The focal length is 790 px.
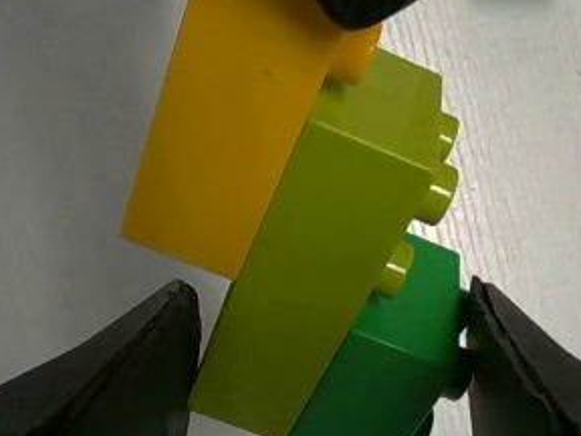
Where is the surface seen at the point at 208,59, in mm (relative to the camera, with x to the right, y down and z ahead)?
(-10, -20, 103)

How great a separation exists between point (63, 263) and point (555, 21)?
20.9 centimetres

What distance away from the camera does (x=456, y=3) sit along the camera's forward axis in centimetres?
30.3

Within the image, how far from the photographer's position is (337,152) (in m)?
0.108

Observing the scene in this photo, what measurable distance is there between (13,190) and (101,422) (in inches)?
8.20

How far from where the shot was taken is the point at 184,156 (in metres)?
0.111

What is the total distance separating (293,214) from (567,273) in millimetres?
218

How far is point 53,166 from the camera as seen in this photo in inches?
11.36

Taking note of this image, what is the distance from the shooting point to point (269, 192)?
0.370 feet

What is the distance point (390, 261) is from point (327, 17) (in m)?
0.041

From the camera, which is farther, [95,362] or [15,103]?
[15,103]

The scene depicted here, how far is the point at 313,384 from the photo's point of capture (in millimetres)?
133

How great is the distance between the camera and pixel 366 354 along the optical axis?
128 millimetres

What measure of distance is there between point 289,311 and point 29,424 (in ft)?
0.161

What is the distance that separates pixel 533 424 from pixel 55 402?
0.056 metres

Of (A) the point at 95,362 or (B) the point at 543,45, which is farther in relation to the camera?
(B) the point at 543,45

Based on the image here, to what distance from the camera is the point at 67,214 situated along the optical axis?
0.288 m

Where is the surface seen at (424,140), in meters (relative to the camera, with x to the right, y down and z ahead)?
(0.019, -0.011, 0.112)

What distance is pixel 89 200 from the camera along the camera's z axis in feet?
0.948

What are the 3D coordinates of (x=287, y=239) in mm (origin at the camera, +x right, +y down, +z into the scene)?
(0, 3, 117)
